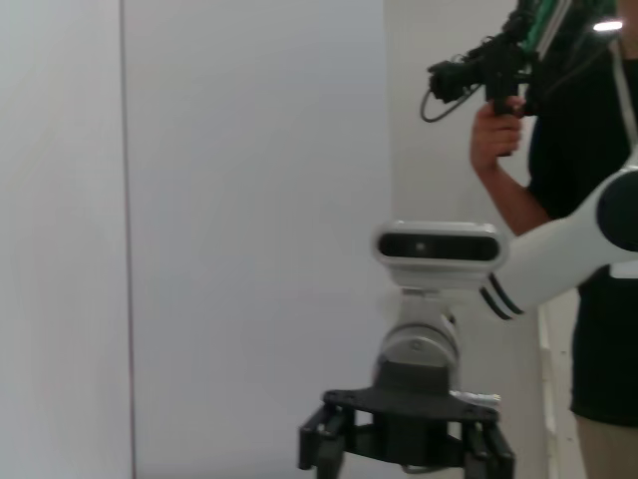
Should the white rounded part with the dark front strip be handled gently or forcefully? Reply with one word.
Gently
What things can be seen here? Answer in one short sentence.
There is a robot arm, a black gripper, a camera-like sensor, a person, a black handheld device and a pale panelled wall.
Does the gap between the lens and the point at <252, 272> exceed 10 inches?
Yes.
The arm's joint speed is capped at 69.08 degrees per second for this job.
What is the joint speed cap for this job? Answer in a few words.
69.08 degrees per second
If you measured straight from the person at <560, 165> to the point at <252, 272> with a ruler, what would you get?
20.0 inches.
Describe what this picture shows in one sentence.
A white robot arm with a black gripper and a camera-like sensor is in front of pale panels, while a person in a black top holds a black device on the right.
